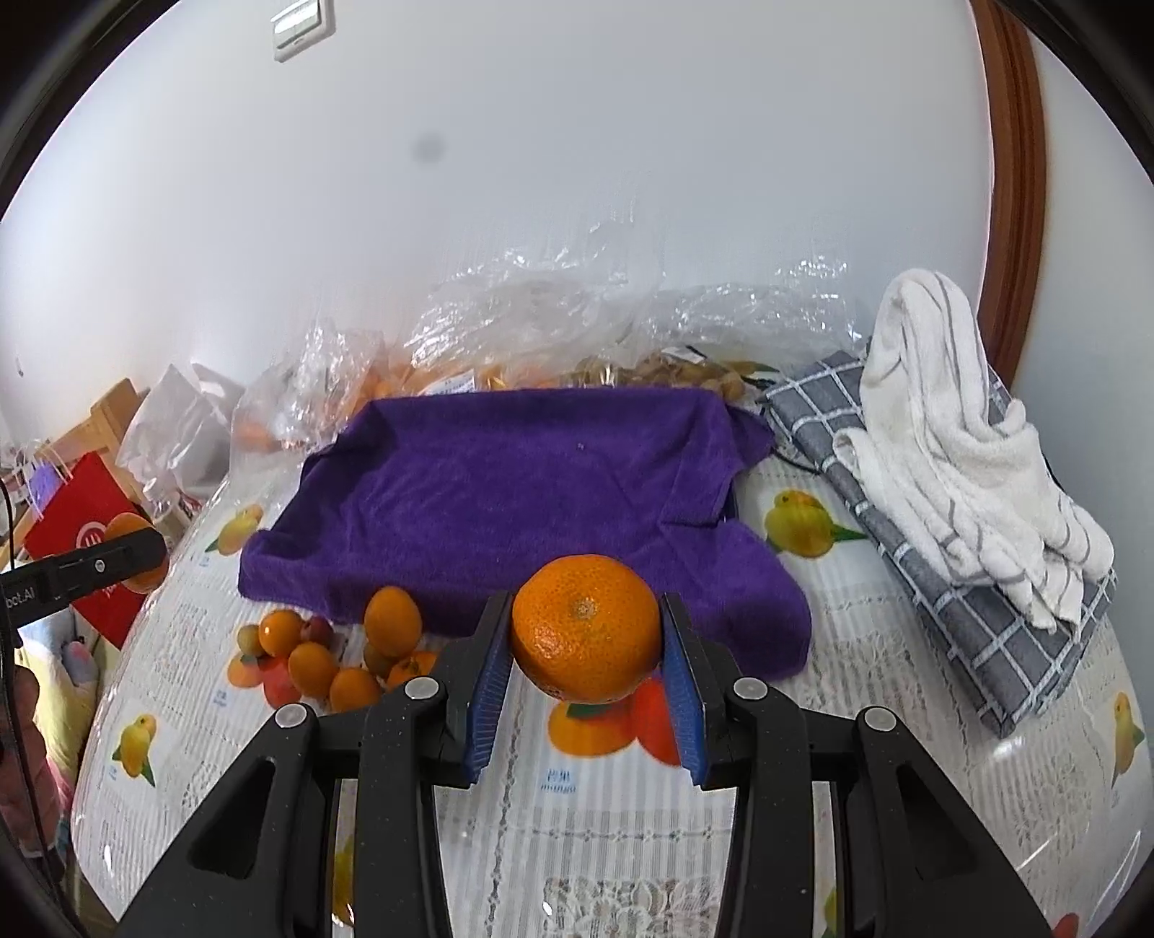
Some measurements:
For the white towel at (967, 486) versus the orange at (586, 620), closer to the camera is the orange.
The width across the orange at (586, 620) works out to 4 centimetres.
